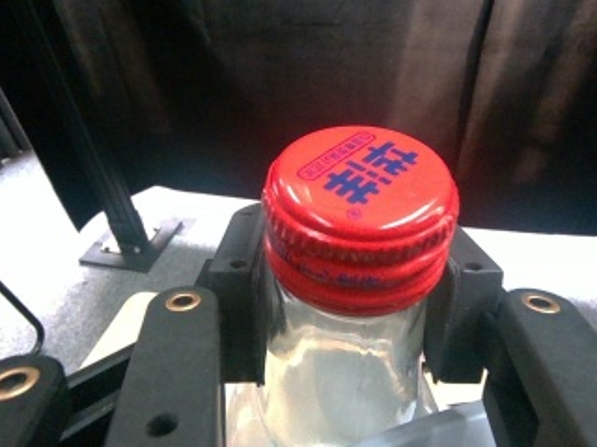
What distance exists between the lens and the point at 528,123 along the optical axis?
109.7cm

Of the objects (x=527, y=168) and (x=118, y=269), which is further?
(x=118, y=269)

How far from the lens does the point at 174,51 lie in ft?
4.00

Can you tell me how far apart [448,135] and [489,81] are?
0.18 meters

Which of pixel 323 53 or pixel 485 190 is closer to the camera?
pixel 323 53

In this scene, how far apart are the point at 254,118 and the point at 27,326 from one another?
3.327 feet

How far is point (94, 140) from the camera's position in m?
1.30

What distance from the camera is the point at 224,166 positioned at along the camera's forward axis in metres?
1.47

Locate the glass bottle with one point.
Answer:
(344, 371)

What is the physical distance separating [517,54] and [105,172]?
50.60 inches

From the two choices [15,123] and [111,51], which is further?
[15,123]

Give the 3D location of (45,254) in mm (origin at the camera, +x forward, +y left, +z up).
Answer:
(1593, 996, -121)

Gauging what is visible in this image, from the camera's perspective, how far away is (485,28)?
982 mm

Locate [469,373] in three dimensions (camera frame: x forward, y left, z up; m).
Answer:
(0.084, -0.036, -0.031)

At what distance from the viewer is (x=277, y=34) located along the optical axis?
1.11 m

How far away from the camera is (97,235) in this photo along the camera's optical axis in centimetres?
165.3

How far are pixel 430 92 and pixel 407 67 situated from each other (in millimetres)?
92

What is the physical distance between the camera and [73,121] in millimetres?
1242
